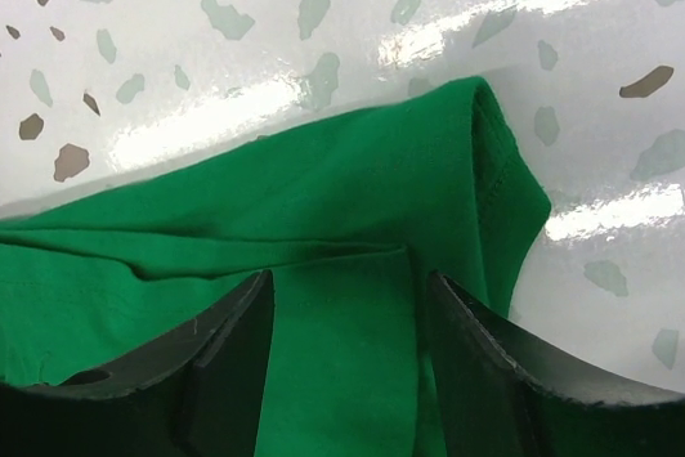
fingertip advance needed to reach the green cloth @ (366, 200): 1.8cm
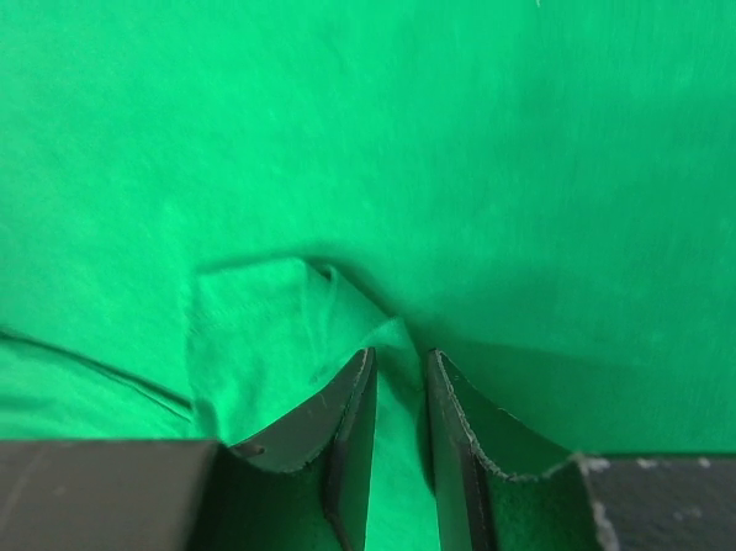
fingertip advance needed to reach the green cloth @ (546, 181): 2.8cm
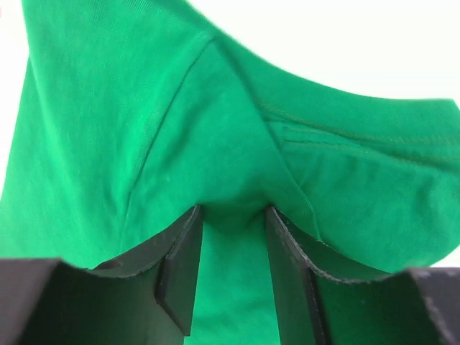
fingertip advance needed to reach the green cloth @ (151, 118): 3.0cm
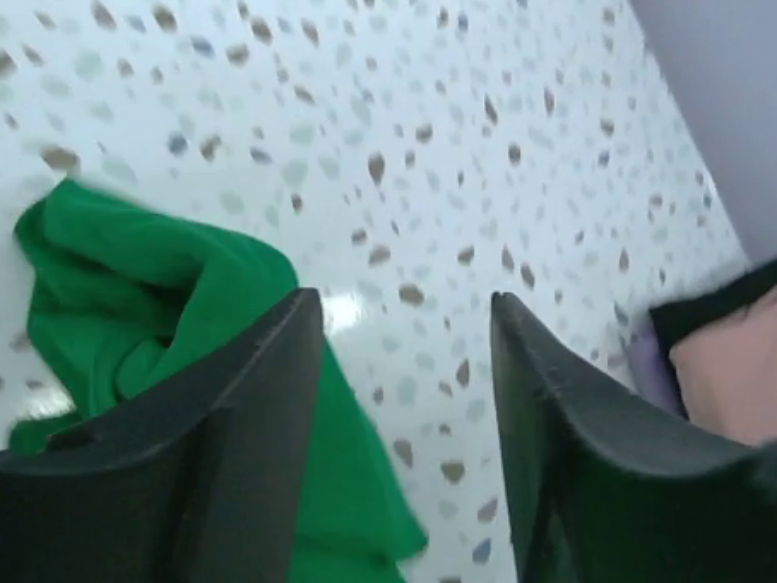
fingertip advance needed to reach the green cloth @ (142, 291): 12.0cm
